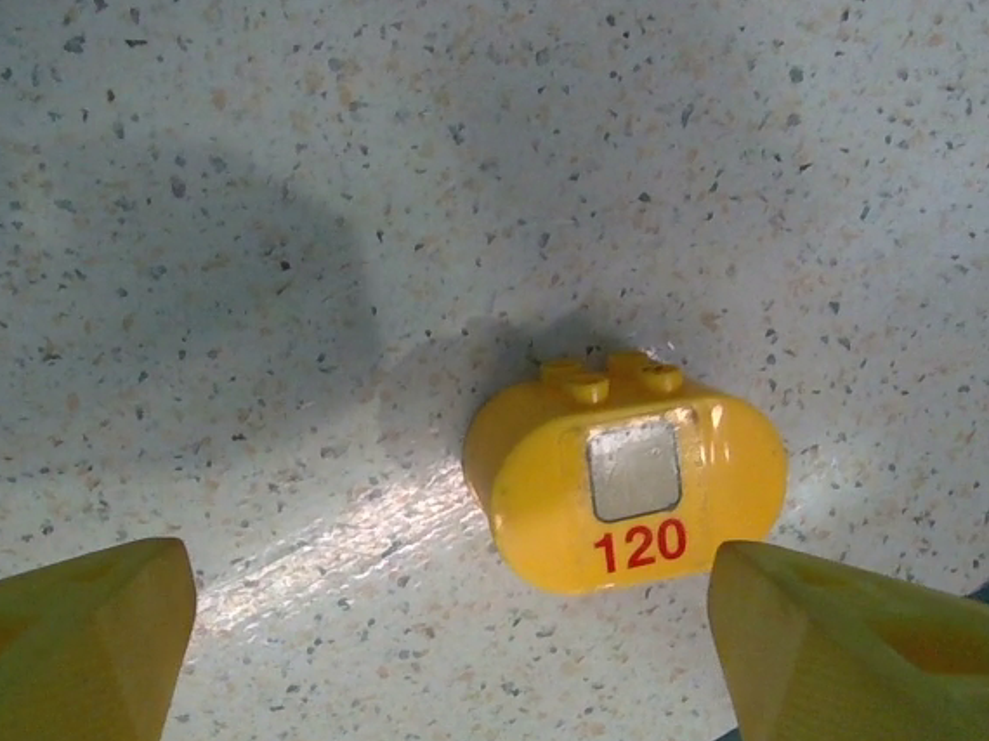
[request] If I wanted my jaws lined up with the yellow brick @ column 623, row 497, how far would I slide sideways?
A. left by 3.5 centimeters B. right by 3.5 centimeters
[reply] B
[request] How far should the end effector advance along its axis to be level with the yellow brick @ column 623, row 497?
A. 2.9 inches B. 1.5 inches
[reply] B
